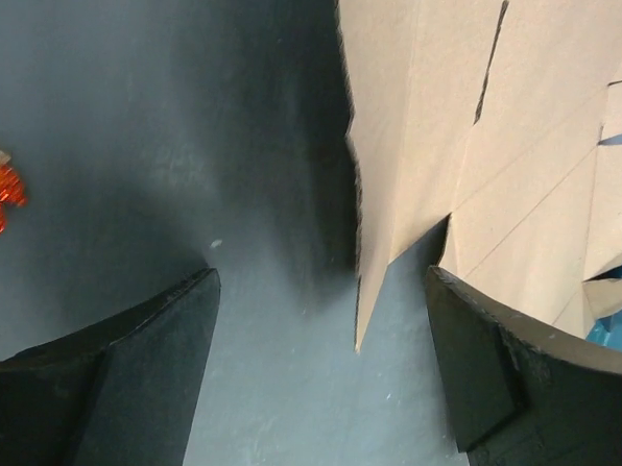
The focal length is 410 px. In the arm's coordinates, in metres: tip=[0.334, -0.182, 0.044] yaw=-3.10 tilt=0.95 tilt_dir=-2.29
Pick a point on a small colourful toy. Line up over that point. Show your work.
Small colourful toy: pixel (0, 184)
Going straight down, the gripper lands at: (272, 259)
Error right in the picture ≈ -0.085 m
Error up in the picture ≈ 0.041 m
Picture right, in the arm's axes = (cos(yaw), sin(yaw)) = (cos(-3.10), sin(-3.10)) = (-0.999, -0.042)
Picture up, in the arm's axes = (-sin(yaw), cos(yaw)) = (0.042, -0.999)
Move = error right * picture right + error up * picture up = -0.085 * (-0.999, -0.042) + 0.041 * (0.042, -0.999) = (0.087, -0.037) m
Goal = tip + move = (0.334, -0.182) + (0.087, -0.037) = (0.421, -0.219) m
Distance to move = sqrt(0.087^2 + (-0.037)^2) = 0.095 m
Already lined up (within 0.02 m)? 0.095 >= 0.02, so no
